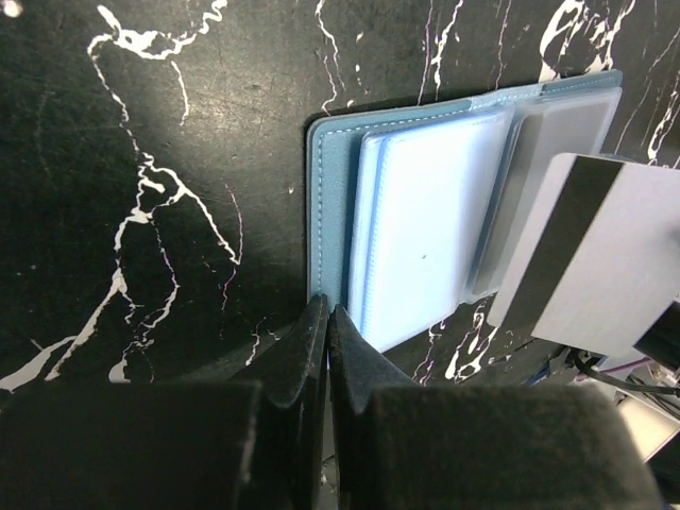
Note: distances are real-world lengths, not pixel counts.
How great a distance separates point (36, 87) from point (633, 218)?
17.9 cm

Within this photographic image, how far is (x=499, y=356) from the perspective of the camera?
291mm

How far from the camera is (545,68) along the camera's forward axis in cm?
15.5

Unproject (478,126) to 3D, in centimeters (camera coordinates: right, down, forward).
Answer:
(4.8, -4.3, 13.7)

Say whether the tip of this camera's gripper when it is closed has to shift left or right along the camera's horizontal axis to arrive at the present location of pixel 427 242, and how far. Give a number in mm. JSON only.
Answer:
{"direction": "right", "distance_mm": 36}

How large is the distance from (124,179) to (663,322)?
1.580ft

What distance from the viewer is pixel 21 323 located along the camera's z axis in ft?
0.319

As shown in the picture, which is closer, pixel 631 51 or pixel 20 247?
pixel 20 247

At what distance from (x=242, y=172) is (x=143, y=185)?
24mm

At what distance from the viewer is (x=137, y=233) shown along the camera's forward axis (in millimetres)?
102

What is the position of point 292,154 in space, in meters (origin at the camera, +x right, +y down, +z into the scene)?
(-0.011, -0.028, 0.114)

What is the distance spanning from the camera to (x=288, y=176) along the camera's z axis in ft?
0.385

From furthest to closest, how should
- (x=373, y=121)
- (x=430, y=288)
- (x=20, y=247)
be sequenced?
1. (x=430, y=288)
2. (x=373, y=121)
3. (x=20, y=247)

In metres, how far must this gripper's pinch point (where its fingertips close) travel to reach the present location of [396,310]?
0.030

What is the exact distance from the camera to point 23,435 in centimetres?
3.2

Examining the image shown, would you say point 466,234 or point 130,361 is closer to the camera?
point 130,361

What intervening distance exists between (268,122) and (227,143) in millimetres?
12

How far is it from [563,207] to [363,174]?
87 mm

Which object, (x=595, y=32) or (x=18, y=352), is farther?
(x=595, y=32)

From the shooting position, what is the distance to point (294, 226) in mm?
128

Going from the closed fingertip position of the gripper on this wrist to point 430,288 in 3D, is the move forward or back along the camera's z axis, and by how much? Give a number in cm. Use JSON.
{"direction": "forward", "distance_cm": 2.1}

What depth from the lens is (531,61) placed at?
0.487 feet

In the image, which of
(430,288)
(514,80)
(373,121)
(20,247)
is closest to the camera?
(20,247)

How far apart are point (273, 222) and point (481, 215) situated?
8.9 centimetres

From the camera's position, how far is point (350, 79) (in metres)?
0.112

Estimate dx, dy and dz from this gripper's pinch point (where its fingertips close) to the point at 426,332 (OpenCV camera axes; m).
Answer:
(0.049, 0.018, 0.061)

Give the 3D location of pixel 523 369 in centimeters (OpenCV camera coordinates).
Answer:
(15.7, 9.2, 34.1)
